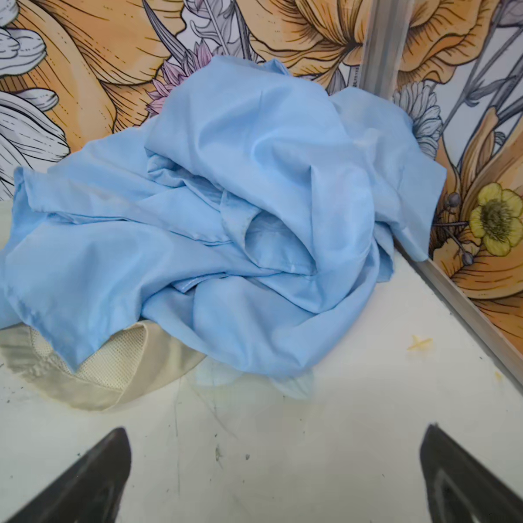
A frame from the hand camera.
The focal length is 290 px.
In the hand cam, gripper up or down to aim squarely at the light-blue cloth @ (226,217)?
Should be up.
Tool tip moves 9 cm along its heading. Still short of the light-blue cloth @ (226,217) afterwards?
Yes.
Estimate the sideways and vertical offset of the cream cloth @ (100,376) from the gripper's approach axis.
It's 12.1 cm left and 6.4 cm down in the gripper's frame.
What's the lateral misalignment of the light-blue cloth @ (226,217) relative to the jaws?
Maybe 3.7 cm left.
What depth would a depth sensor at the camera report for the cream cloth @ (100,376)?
Depth: 20.6 cm.
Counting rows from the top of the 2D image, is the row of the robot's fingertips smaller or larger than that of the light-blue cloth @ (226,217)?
The row number is larger for the robot's fingertips.
